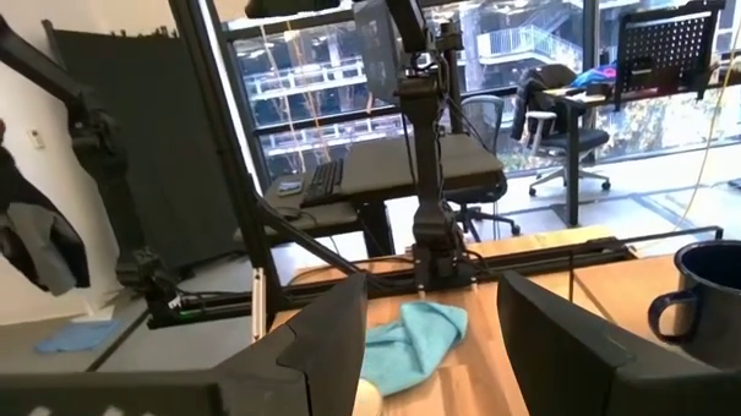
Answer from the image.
Measured from the fingertips in the gripper frame, the handle located at (681, 297) lies ten inches right, five inches down and nine inches forward.
The planar move that aligns the end effector with the black mug is ten inches right and five inches down.
The fingertips would come level with the black mug after a forward move of eight inches.
